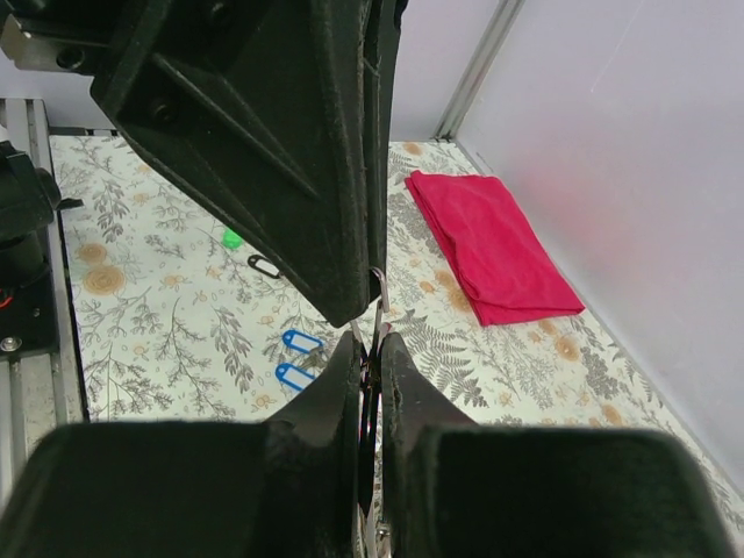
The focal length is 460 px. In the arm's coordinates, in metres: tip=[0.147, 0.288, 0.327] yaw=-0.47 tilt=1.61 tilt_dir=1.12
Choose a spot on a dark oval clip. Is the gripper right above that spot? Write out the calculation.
Dark oval clip: at (259, 267)
Spot straight below the gripper: (254, 554)
Gap right in the picture ≈ -0.051 m
Gap up in the picture ≈ 0.307 m
Picture right, in the arm's axes = (cos(yaw), sin(yaw)) = (cos(-0.47), sin(-0.47)) = (0.892, -0.453)
Picture up, in the arm's axes = (-sin(yaw), cos(yaw)) = (0.453, 0.892)
Move = gap right × picture right + gap up × picture up = -0.051 × (0.892, -0.453) + 0.307 × (0.453, 0.892) = (0.094, 0.297) m
Target = tip + move = (0.147, 0.288) + (0.094, 0.297) = (0.241, 0.585) m
Distance to move = √(0.094² + 0.297²) = 0.312 m
Lined up (within 0.02 m)? 0.312 ≥ 0.02, so no
